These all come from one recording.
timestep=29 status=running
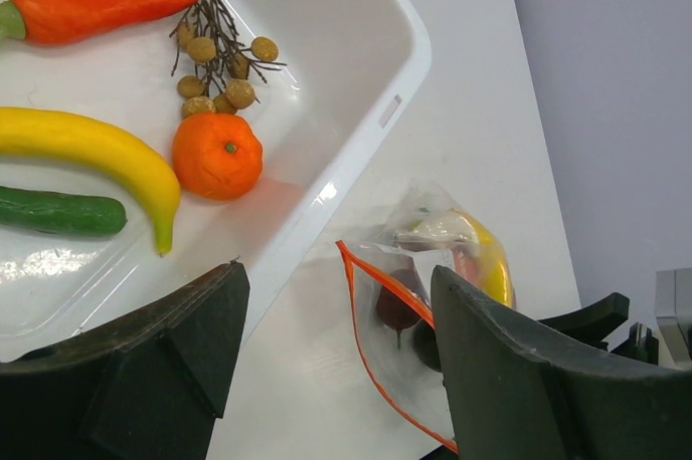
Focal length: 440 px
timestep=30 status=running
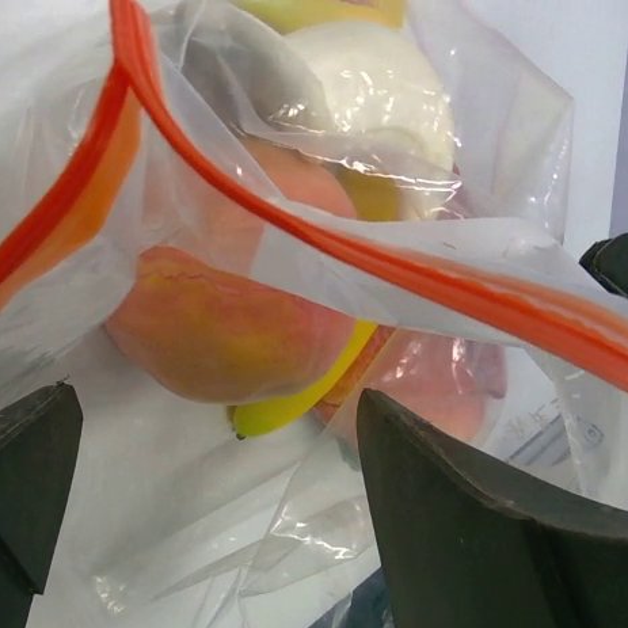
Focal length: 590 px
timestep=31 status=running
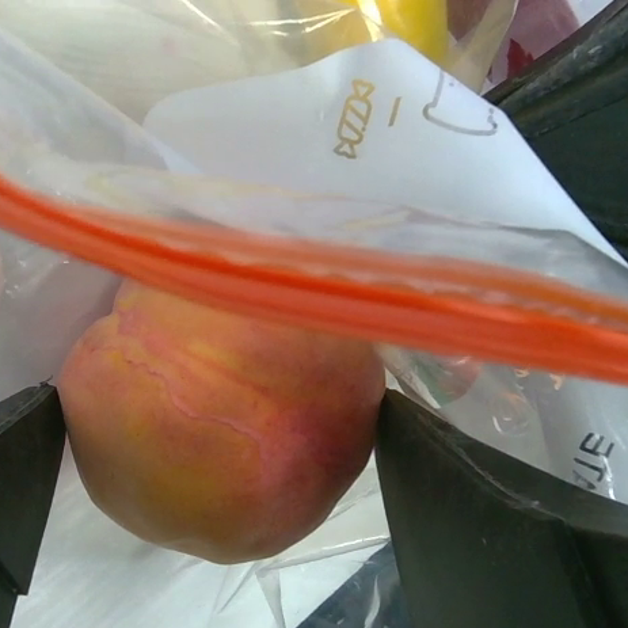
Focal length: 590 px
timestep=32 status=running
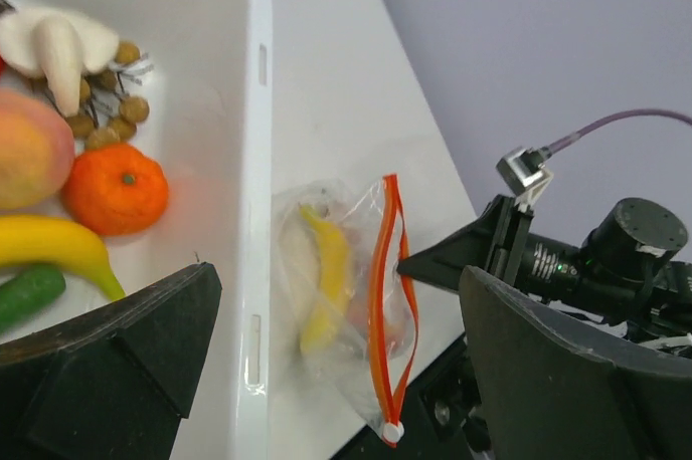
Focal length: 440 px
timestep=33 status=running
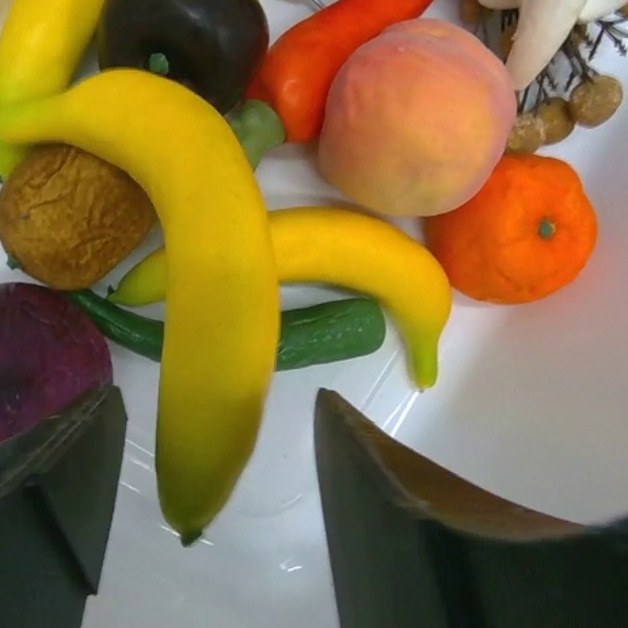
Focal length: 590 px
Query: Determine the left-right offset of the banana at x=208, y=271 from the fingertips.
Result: 0.1 inches to the left
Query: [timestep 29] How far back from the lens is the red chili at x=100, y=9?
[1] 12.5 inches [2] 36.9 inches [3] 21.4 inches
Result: [1]
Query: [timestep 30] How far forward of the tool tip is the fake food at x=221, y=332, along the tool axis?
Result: 0.8 inches
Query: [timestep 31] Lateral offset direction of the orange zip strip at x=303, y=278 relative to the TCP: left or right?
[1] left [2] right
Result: [2]
